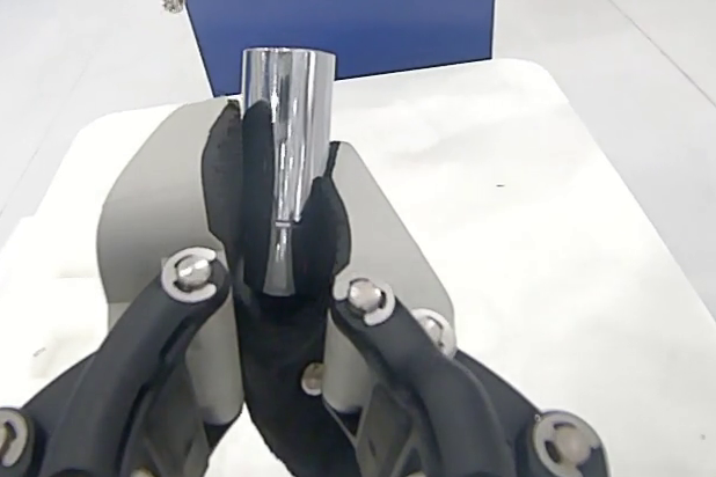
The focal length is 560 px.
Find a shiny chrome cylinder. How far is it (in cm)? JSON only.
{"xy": [289, 139], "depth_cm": 11.3}
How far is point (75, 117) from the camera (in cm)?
194.4
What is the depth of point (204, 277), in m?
0.087
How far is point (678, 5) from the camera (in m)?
1.851
